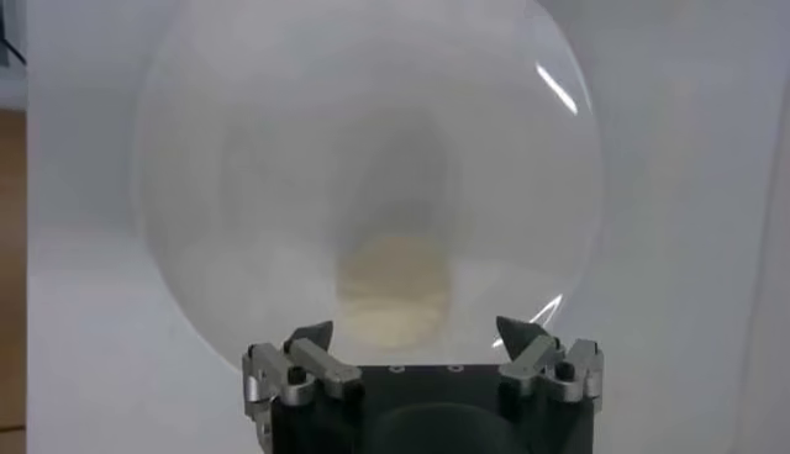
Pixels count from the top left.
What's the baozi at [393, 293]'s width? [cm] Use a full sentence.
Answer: In reality, the baozi at [393, 293] is 8.4 cm wide.
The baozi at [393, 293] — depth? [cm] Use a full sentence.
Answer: The depth of the baozi at [393, 293] is 29.7 cm.
